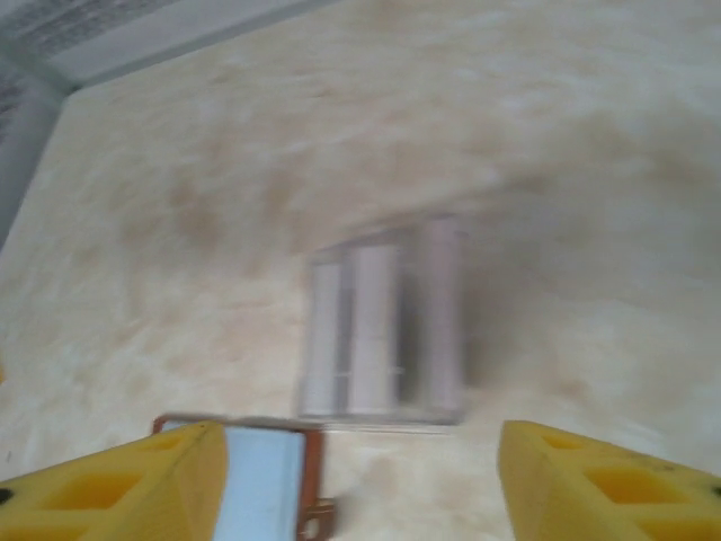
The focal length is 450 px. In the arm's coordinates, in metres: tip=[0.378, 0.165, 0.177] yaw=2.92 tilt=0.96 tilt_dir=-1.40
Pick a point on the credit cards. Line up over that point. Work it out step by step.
Credit cards: pixel (383, 327)
Where the gripper would land: (519, 455)
Gap right in the picture ~ -0.043 m
Gap up in the picture ~ 0.059 m
Picture right, in the arm's axes = (cos(yaw), sin(yaw)) = (cos(2.92), sin(2.92)) = (-0.976, 0.220)
Picture up, in the arm's axes = (-sin(yaw), cos(yaw)) = (-0.220, -0.976)
Move = gap right * picture right + gap up * picture up = -0.043 * (-0.976, 0.220) + 0.059 * (-0.220, -0.976) = (0.029, -0.067) m
Goal = tip + move = (0.378, 0.165) + (0.029, -0.067) = (0.407, 0.098) m
Distance to move = sqrt(0.029**2 + (-0.067)**2) = 0.073 m
Lined up already (within 0.02 m)? 0.073 >= 0.02, so no
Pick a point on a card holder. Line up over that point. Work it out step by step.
Card holder: pixel (265, 485)
Where the gripper would land: (519, 455)
Gap right in the picture ~ -0.157 m
Gap up in the picture ~ -0.015 m
Picture right, in the arm's axes = (cos(yaw), sin(yaw)) = (cos(2.92), sin(2.92)) = (-0.976, 0.220)
Picture up, in the arm's axes = (-sin(yaw), cos(yaw)) = (-0.220, -0.976)
Move = gap right * picture right + gap up * picture up = -0.157 * (-0.976, 0.220) + (-0.015) * (-0.220, -0.976) = (0.157, -0.020) m
Goal = tip + move = (0.378, 0.165) + (0.157, -0.020) = (0.535, 0.145) m
Distance to move = sqrt(0.157**2 + (-0.020)**2) = 0.158 m
Lined up already (within 0.02 m)? 0.158 >= 0.02, so no
